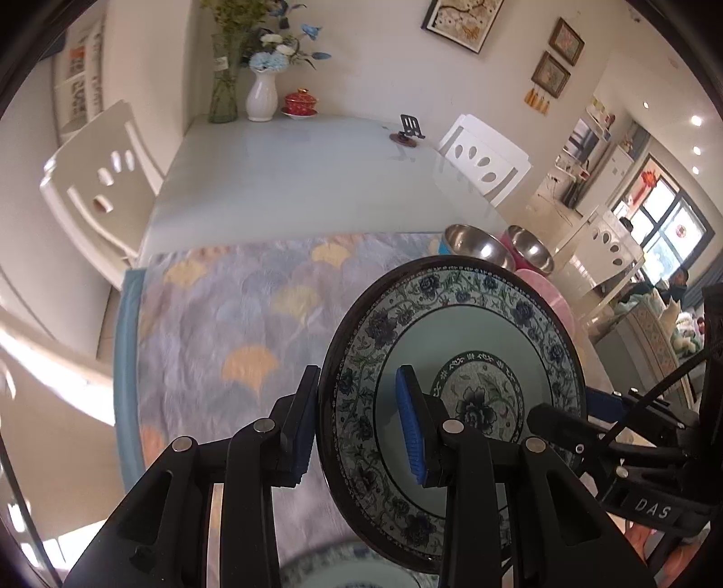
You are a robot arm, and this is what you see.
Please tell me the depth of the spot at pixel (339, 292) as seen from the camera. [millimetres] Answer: around 331 mm
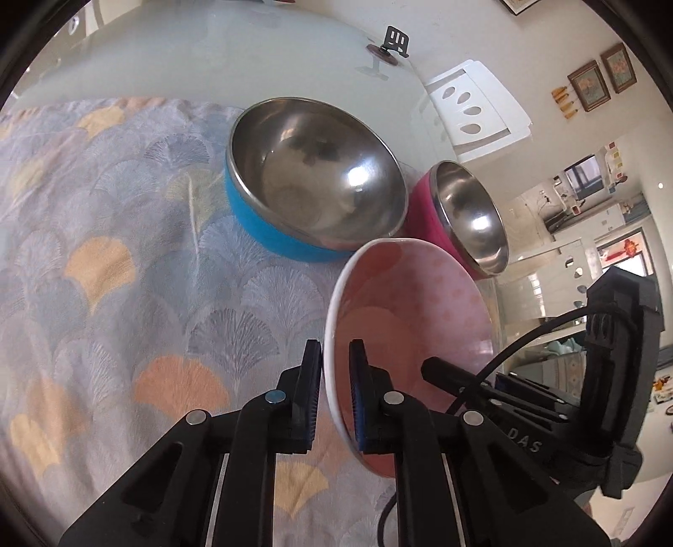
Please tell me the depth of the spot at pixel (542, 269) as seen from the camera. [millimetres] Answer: around 769 mm
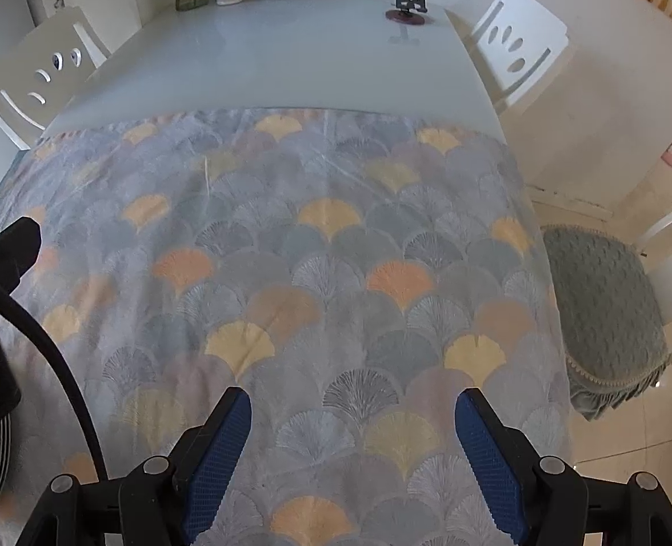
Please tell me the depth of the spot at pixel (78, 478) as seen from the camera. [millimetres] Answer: around 197 mm
